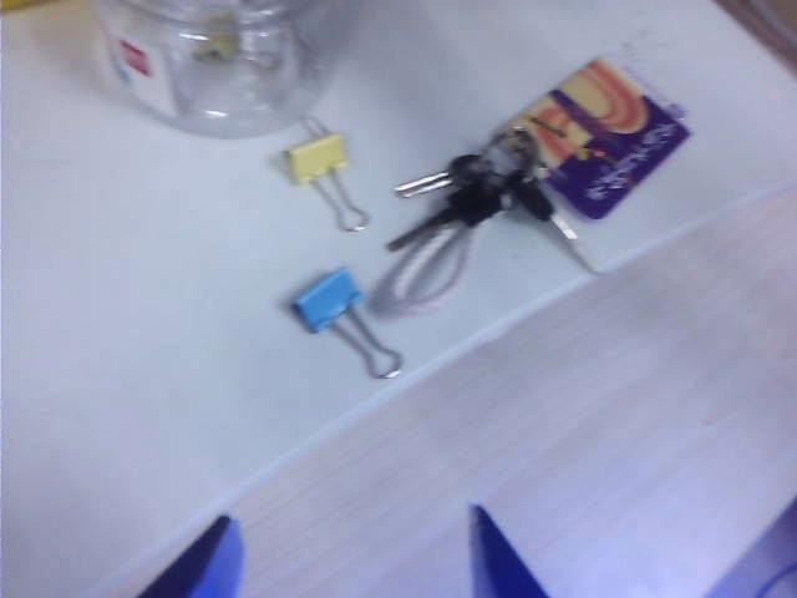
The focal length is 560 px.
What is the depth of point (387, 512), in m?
0.26
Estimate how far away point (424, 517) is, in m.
0.26
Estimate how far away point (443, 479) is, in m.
0.27
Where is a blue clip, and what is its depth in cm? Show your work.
Location: (333, 298)
Opposite edges: (318, 283), (377, 377)
Apparent span = √((377 − 318)² + (377 − 283)²) = 111 px
Actual span ≈ 4.5 cm
Depth = focal length × actual span ÷ apparent span = 560 × 4.5 ÷ 111 = 22.7 cm
